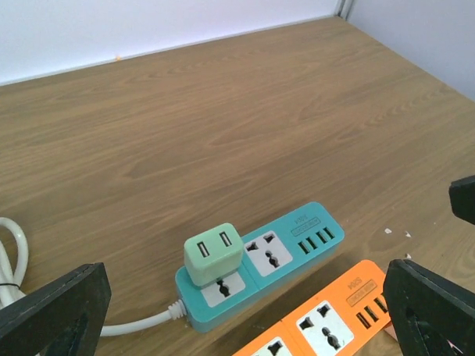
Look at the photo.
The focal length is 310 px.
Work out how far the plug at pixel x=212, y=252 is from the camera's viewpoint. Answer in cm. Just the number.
21.8
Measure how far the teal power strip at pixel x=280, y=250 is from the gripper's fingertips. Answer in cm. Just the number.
18.5
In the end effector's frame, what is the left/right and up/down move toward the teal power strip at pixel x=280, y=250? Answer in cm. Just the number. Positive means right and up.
[3.2, -10.9]
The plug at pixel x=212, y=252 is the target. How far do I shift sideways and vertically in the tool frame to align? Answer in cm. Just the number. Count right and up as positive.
[-2.3, -7.4]
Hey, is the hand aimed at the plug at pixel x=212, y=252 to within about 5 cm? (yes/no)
no
